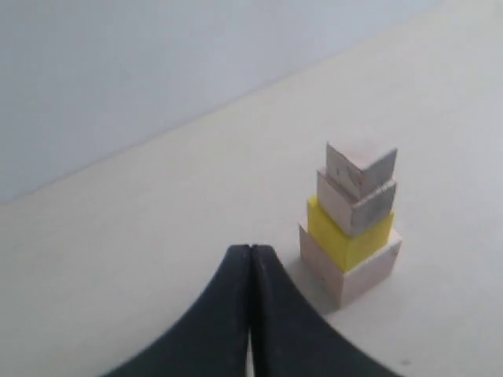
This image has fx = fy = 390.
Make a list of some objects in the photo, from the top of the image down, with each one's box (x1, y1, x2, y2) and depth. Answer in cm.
- light wooden block: [326, 138, 397, 199], 29.7 cm
- light wooden block: [317, 169, 397, 237], 33.5 cm
- yellow block: [308, 196, 394, 272], 36.9 cm
- light wooden block: [299, 223, 402, 307], 42.2 cm

